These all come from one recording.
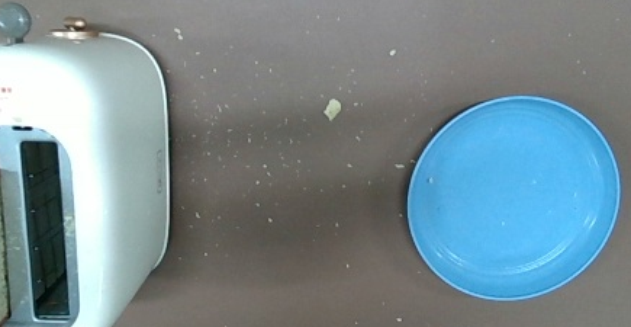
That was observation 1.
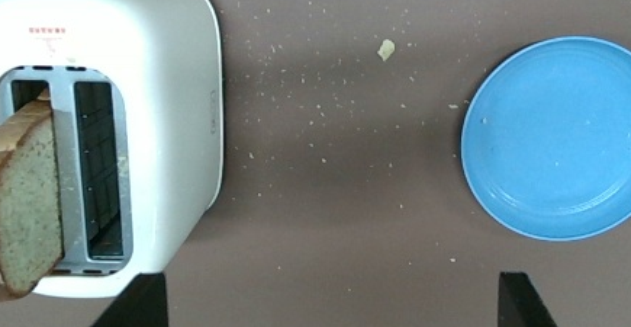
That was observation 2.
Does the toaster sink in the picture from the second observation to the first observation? yes
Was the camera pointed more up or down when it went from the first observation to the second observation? down
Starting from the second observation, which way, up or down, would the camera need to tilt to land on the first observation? up
